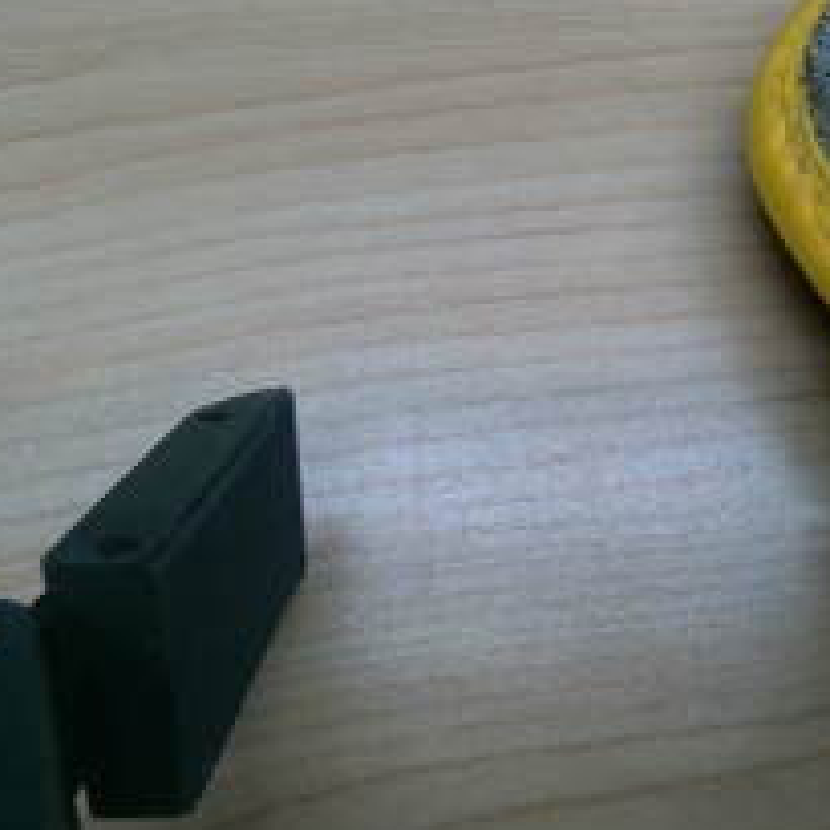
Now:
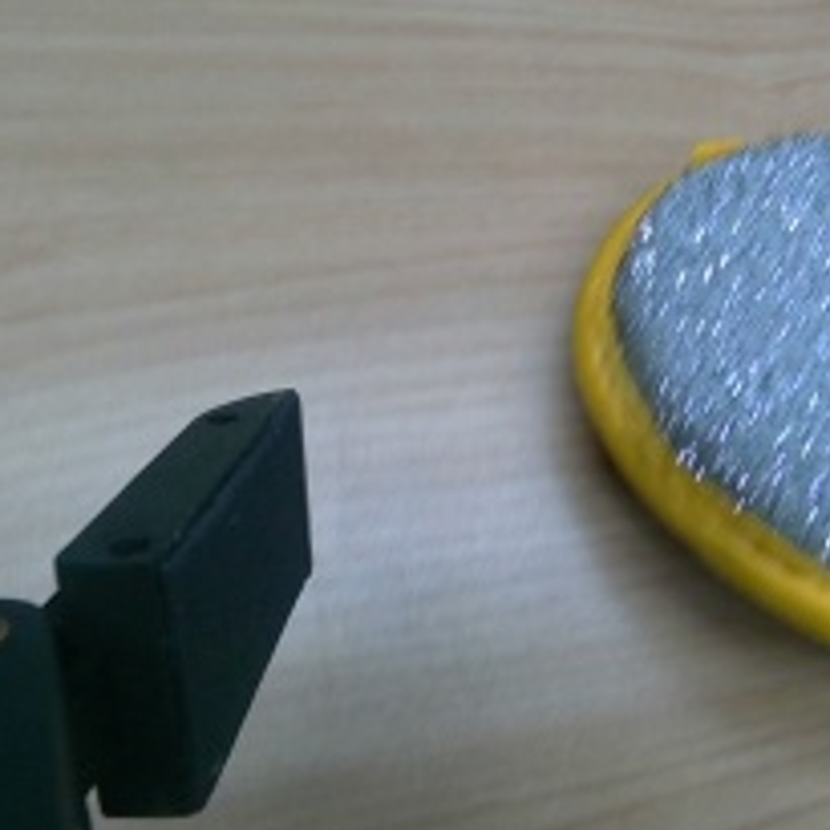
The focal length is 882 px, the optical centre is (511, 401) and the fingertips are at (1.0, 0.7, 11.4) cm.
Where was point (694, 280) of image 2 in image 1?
out of view
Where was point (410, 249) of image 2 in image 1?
[542, 52]
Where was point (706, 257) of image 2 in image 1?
out of view
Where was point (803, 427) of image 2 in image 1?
out of view
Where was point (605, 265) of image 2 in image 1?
[790, 56]
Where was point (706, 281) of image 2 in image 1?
out of view
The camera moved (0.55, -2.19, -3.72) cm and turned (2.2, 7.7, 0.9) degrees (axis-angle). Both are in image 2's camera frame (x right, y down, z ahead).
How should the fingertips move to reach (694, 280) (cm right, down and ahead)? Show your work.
Match in image 1: out of view, so can't triangulate
Estimated depth ~ 16.1 cm
Right of the camera = (x - centre x) * depth / focal length = (694 - 511) * 16.1 / 882 = 3.3 cm
Down from the camera = (y - centre y) * depth / focal length = (280 - 401) * 16.1 / 882 = -2.2 cm
Offset = (right, down, depth) - fingertips = (3.3, -2.2, 16.1) - (1.0, 0.7, 11.4) = (2.3, -2.9, 4.7) cm
Between the fingers? no
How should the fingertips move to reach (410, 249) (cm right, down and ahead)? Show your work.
Match in image 1: (542, 52)
Lens distortion: small
With the camera's turn undone = (542, 52) rotated by (-2.2, -7.7, -0.9) degrees = (418, 90)
Parallax in y = 90 - 249 = -159 px
Pixels from centre = 90 - 401 = -311 px
Depth = (focal length * move down - pixels from centre * move ahead) / parallax = (882 * (-2.19) - (-311) * (-3.72)) / (-159) = (-1931.58 - 1156.92) / (-159) = -3088.5 / (-159) = 19.4 cm
Right of the camera = (x - centre x) * depth / focal length = (410 - 511) * 19.4 / 882 = -2.2 cm
Down from the camera = (y - centre y) * depth / focal length = (249 - 401) * 19.4 / 882 = -3.3 cm
Offset = (right, down, depth) - fingertips = (-2.2, -3.3, 19.4) - (1.0, 0.7, 11.4) = (-3.2, -4.0, 8.0) cm
Between the fingers? no
